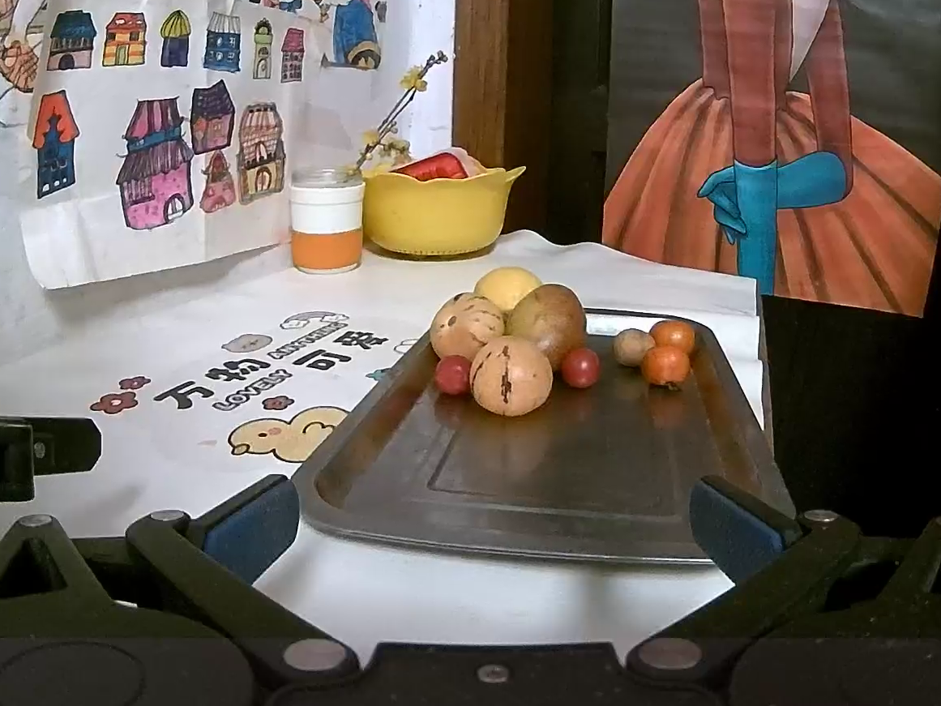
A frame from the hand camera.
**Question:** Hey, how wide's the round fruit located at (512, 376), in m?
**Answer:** 0.044m

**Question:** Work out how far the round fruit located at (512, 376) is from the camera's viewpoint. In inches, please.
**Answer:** 12.4in

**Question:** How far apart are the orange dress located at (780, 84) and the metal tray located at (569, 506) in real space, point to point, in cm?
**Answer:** 84.4cm

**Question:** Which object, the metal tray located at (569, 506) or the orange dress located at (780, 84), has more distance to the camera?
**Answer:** the orange dress

